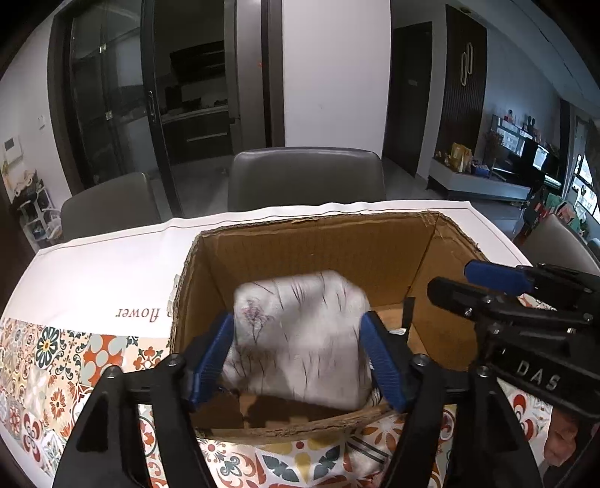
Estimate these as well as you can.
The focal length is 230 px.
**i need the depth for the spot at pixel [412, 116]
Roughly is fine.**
Around 2213 mm

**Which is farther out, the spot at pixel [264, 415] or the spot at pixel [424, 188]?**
The spot at pixel [424, 188]

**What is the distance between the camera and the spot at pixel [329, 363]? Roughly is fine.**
Around 119 mm

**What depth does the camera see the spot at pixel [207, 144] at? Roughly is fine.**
Around 2699 mm

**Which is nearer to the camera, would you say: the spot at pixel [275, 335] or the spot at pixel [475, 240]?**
The spot at pixel [275, 335]

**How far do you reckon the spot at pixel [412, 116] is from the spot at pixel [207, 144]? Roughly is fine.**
Around 2699 mm

